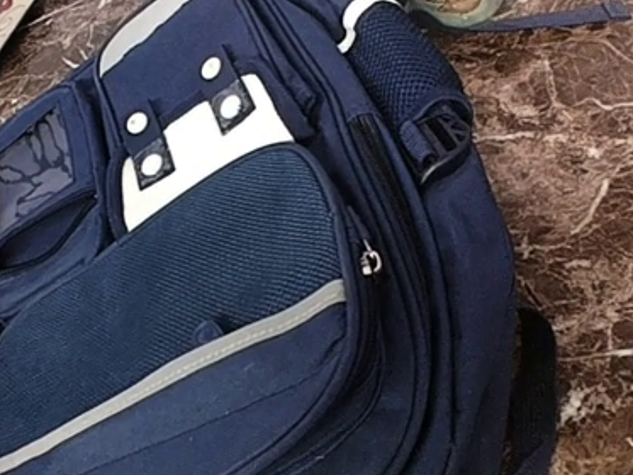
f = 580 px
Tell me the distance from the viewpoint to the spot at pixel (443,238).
255 millimetres
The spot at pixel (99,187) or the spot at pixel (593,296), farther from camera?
The spot at pixel (99,187)
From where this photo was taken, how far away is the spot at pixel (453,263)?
247 millimetres
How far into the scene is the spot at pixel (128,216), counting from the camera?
323 millimetres
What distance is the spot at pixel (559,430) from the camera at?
271 millimetres
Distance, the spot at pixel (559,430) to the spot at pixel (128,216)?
264 millimetres
